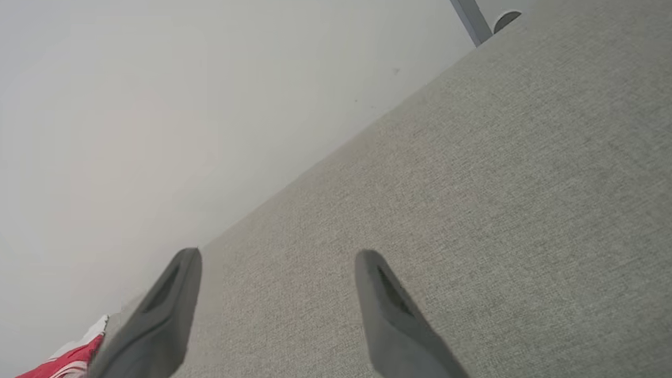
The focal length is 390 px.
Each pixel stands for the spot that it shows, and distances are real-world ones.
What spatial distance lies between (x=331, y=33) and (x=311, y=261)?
0.335m

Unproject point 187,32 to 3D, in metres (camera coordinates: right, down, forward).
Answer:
(-0.191, -0.202, 0.480)

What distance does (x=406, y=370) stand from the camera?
8.0 cm

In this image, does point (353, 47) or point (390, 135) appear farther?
point (353, 47)

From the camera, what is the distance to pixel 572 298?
7.00 inches

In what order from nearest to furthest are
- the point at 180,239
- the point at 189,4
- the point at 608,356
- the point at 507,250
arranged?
the point at 608,356
the point at 507,250
the point at 189,4
the point at 180,239

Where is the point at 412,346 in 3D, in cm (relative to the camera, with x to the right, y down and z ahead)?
(1.5, 3.2, 8.2)

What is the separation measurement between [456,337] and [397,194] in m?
0.114

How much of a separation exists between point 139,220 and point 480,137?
54.3cm

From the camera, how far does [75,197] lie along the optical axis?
56.5cm

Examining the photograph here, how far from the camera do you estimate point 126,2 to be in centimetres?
44.9

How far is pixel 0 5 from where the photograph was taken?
1.365 feet

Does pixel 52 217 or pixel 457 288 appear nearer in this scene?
pixel 457 288

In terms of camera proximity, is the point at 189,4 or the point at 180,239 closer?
the point at 189,4

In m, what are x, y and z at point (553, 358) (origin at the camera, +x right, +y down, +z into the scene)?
(0.086, 0.068, 0.168)

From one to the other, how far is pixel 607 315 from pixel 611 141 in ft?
0.304

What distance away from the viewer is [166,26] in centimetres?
47.2

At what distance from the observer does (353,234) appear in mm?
287

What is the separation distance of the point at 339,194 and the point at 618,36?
20.9 cm

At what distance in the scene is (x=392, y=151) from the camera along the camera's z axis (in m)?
0.329

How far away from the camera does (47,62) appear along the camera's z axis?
0.465m

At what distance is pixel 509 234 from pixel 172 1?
1.499ft

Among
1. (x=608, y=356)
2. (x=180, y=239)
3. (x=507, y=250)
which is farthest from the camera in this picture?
(x=180, y=239)
